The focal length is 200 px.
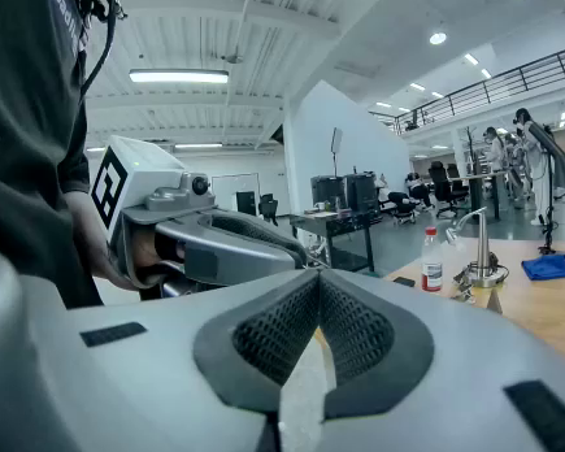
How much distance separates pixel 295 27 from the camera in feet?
4.267

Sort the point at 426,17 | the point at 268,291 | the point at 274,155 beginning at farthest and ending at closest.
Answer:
the point at 274,155 → the point at 426,17 → the point at 268,291

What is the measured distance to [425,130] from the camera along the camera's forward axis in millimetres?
3995

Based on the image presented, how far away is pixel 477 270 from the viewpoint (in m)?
0.491

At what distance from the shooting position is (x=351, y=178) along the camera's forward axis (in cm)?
340.1

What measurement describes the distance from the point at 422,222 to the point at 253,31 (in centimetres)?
387.8

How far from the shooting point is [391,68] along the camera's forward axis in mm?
2939

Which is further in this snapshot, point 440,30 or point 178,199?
point 440,30

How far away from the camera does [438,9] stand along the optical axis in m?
1.296

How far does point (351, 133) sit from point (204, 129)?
130.93 inches

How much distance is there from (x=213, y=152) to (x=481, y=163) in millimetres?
5507

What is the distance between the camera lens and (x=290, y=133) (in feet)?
10.116

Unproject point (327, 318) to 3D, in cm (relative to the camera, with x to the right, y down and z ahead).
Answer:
(2.3, 5.1, 10.4)

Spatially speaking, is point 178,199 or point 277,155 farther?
point 277,155

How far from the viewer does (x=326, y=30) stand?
4.388 ft

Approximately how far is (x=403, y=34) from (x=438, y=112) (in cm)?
292.8

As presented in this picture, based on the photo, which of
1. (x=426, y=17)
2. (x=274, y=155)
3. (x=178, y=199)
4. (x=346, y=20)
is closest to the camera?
(x=178, y=199)

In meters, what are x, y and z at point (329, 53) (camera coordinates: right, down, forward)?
(0.449, -1.924, 1.631)

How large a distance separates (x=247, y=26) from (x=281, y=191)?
3497 millimetres

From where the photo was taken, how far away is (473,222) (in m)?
2.245

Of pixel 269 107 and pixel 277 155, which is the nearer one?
pixel 269 107

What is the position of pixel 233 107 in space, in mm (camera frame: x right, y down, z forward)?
(-992, -2104, 3198)

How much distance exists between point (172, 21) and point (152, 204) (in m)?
2.477
